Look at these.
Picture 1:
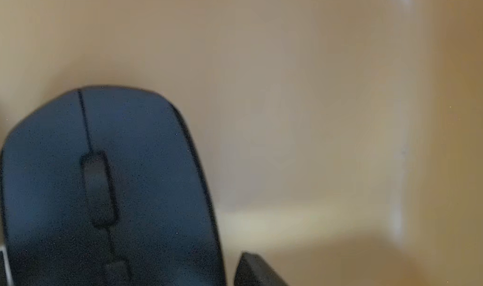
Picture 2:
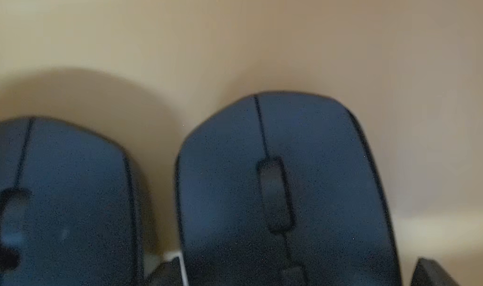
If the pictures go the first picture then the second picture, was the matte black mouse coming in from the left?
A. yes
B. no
A
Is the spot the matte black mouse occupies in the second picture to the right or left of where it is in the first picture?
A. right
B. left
A
